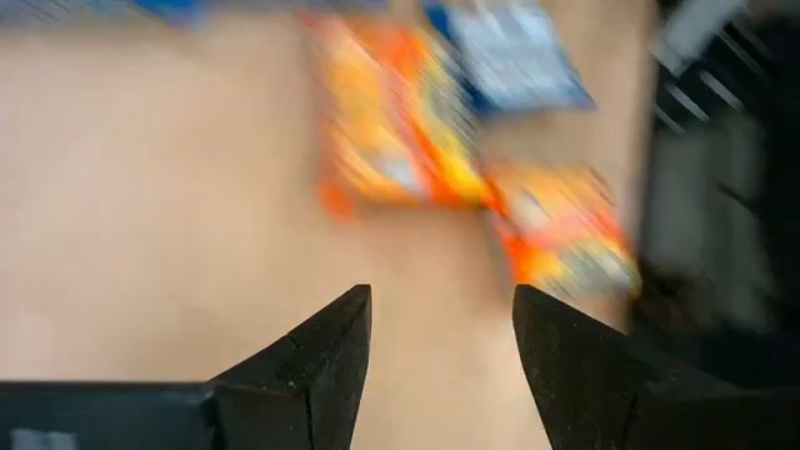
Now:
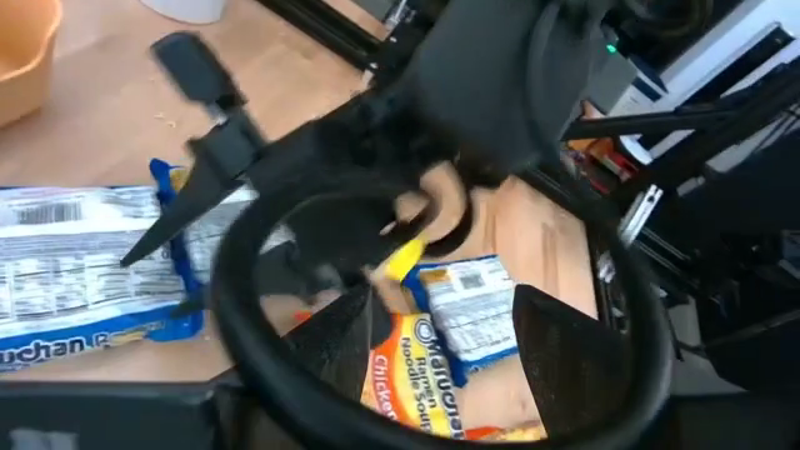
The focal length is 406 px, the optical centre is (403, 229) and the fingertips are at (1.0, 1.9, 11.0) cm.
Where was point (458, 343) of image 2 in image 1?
[489, 84]
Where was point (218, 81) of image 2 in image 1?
out of view
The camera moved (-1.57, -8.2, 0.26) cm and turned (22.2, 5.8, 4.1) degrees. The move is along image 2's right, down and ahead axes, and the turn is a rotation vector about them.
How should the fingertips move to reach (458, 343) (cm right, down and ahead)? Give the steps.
Same point in image 1: (489, 84)
Lens distortion: small
With the camera's turn undone = (489, 84) rotated by (-22.2, -5.8, -4.1) degrees = (438, 244)
Disparity in y = 244 - 343 = -99 px
Pixels from centre = 244 - 229 = 15 px
Depth = (focal length · move down - pixels from centre · move ahead) / disparity = (406 · (-8.2) - 15 · 0.26) / (-99) = (-3329.2 - 3.9) / (-99) = -3333.1 / (-99) = 33.7 cm
Right of the camera = (x - centre x) · depth / focal length = (458 - 403) · 33.7 / 406 = 4.6 cm
Down from the camera = (y - centre y) · depth / focal length = (343 - 229) · 33.7 / 406 = 9.5 cm
Offset = (right, down, depth) - fingertips = (4.6, 9.5, 33.7) - (1.0, 1.9, 11.0) = (3.6, 7.6, 22.7) cm
Between the fingers? no
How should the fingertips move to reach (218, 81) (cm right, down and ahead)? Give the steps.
Same point in image 1: out of view, so can't triangulate
Estimated depth ≈ 18.6 cm
Right of the camera = (x - centre x) · depth / focal length = (218 - 403) · 18.6 / 406 = -8.5 cm
Down from the camera = (y - centre y) · depth / focal length = (81 - 229) · 18.6 / 406 = -6.8 cm
Offset = (right, down, depth) - fingertips = (-8.5, -6.8, 18.6) - (1.0, 1.9, 11.0) = (-9.5, -8.7, 7.6) cm
Between the fingers? no
